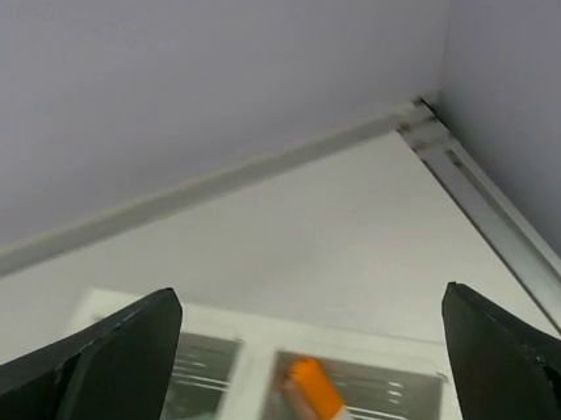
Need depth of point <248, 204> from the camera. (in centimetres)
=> ~46 centimeters
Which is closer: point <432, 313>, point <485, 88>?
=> Point <432, 313>
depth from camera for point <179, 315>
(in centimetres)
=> ~15 centimeters
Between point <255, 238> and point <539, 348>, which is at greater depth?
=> Point <255, 238>
